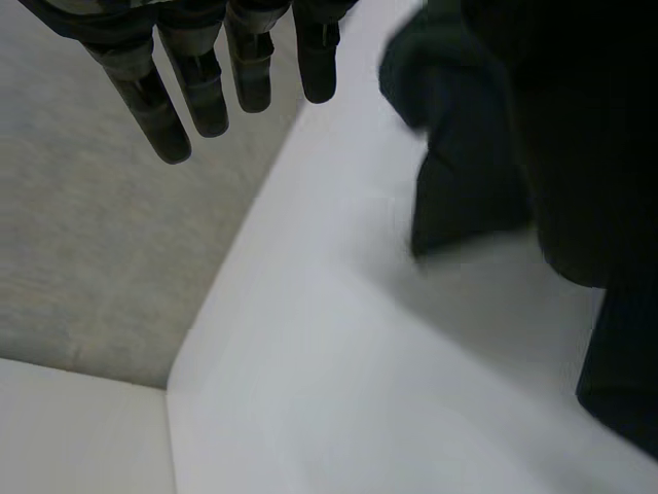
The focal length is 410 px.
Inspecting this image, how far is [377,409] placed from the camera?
0.857 feet

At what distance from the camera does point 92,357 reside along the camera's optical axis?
601 mm

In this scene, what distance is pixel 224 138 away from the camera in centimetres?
58.5

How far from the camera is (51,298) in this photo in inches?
21.82

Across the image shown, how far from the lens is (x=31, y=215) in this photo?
0.52m

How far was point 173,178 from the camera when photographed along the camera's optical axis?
57.2 cm

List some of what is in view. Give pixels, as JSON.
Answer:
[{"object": "crumpled cloth", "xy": [535, 124]}]

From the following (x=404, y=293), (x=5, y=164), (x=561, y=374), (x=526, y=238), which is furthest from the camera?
(x=5, y=164)

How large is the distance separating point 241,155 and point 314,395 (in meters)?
0.40

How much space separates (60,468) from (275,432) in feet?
0.89

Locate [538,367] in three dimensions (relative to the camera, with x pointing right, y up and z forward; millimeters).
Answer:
(98, -55, 189)

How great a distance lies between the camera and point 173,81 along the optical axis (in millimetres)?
535

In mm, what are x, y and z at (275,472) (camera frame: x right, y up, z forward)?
(-45, -181, 327)

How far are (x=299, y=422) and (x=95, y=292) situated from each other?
16.06 inches

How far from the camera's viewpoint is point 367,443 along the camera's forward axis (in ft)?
0.85

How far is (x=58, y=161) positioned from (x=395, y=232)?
1.485 feet

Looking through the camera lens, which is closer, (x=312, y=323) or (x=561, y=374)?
(x=561, y=374)

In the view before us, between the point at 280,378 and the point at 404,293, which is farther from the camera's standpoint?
the point at 280,378
